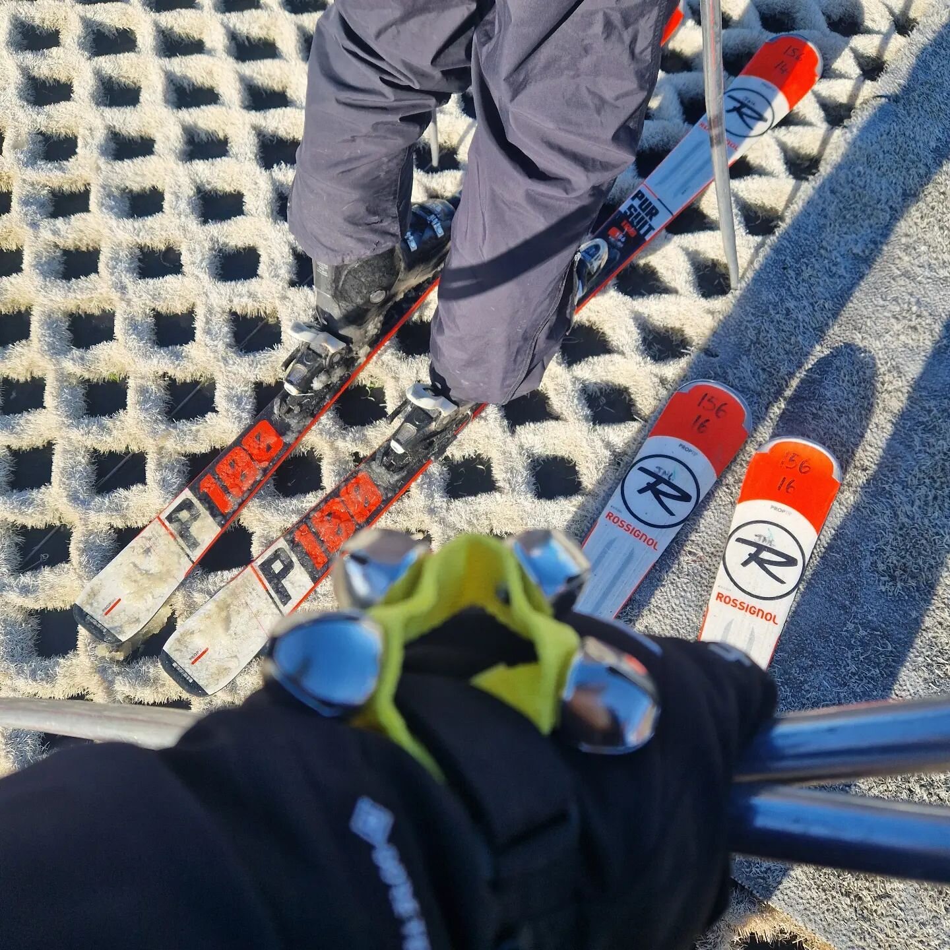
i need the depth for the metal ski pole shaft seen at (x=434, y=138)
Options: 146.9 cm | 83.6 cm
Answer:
146.9 cm
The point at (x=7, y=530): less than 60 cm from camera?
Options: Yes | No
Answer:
No
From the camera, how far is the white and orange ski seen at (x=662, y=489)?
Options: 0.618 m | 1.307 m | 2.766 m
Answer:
1.307 m
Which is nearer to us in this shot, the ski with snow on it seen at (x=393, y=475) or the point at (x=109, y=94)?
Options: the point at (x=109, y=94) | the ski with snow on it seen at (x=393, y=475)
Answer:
the ski with snow on it seen at (x=393, y=475)
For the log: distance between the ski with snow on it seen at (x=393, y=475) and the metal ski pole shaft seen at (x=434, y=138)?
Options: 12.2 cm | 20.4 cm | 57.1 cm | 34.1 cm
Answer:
57.1 cm
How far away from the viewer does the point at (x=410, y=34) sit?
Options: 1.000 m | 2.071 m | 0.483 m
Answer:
1.000 m
